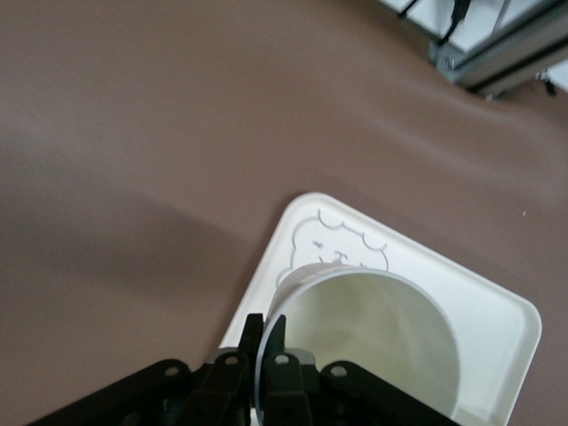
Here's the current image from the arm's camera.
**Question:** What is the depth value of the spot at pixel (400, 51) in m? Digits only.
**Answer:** 0.350

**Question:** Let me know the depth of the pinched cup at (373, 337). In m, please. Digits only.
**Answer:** 0.196

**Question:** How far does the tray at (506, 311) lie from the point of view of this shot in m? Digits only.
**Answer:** 0.366

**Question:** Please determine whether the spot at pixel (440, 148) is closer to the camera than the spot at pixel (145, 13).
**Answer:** no

